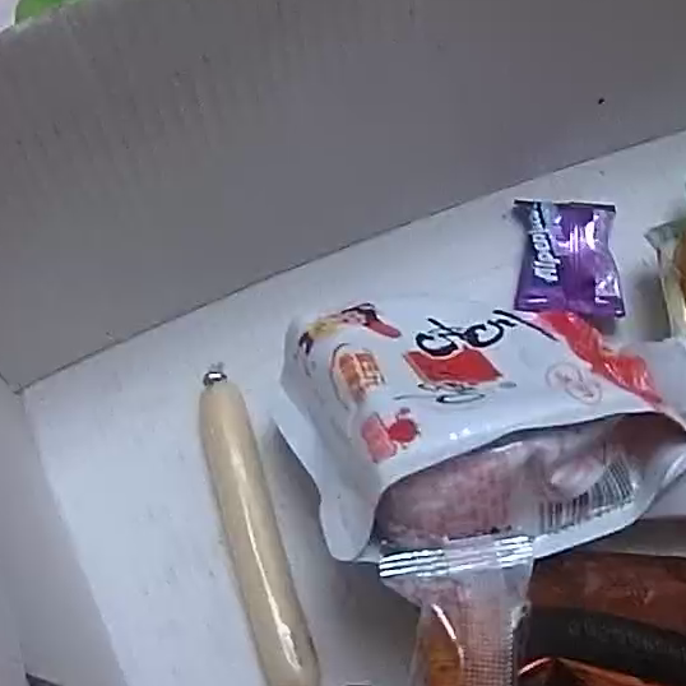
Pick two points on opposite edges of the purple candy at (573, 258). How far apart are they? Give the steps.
Real size ≈ 2.5 cm
Edges: (523, 258), (612, 258)
Apparent size = 612 - 523 = 89 px
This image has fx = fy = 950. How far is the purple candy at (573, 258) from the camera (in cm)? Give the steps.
Depth = focal length × real size / apparent size = 950 × 2.5 / 89 = 26.7 cm
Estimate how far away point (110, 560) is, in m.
0.23
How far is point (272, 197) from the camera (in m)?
0.23
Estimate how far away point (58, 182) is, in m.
0.19
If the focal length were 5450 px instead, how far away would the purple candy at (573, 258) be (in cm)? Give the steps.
Depth = focal length × real size / apparent size = 5450 × 2.5 / 89 = 153.1 cm
